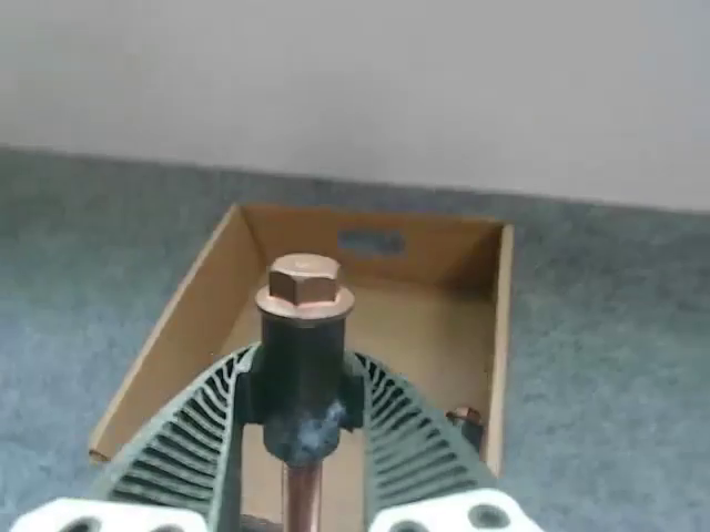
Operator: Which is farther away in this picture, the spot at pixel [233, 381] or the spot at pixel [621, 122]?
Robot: The spot at pixel [621, 122].
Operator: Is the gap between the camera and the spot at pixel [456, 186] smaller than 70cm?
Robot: Yes.
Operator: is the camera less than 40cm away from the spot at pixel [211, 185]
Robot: No.
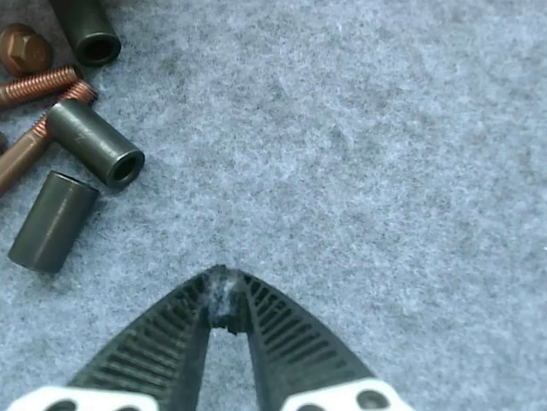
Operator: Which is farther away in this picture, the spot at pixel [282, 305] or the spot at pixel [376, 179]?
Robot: The spot at pixel [376, 179].
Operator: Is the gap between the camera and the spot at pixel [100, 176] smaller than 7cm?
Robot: No.
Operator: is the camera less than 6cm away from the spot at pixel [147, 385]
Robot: No.
